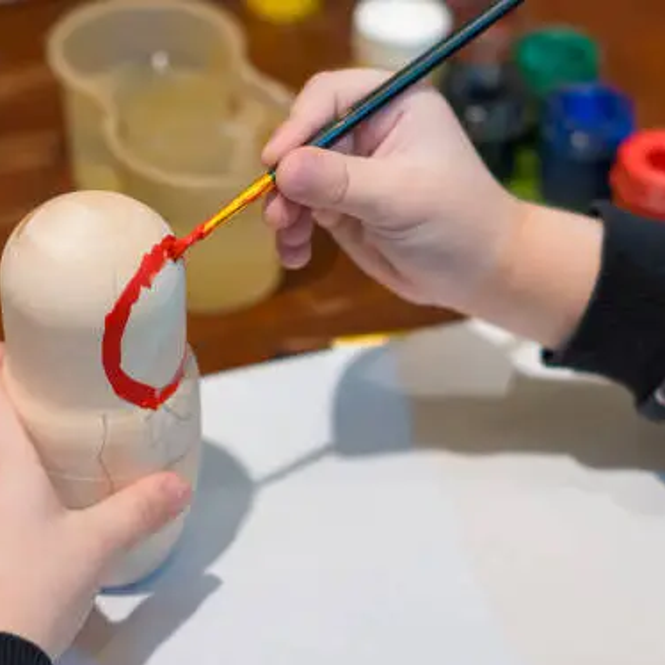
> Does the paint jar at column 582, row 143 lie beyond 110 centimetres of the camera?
no
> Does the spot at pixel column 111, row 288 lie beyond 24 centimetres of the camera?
yes
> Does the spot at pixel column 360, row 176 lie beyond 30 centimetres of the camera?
yes
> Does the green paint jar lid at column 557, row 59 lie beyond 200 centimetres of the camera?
no
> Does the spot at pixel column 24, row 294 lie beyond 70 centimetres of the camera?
no
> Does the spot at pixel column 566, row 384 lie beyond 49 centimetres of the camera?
yes
